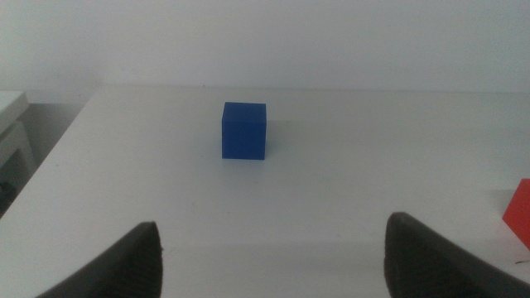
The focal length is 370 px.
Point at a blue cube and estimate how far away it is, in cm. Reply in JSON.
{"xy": [243, 115], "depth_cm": 42.3}
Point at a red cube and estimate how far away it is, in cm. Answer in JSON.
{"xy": [516, 218], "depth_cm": 34.8}
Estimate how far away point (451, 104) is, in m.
0.613
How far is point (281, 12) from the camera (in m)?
0.562
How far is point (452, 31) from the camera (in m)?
0.593
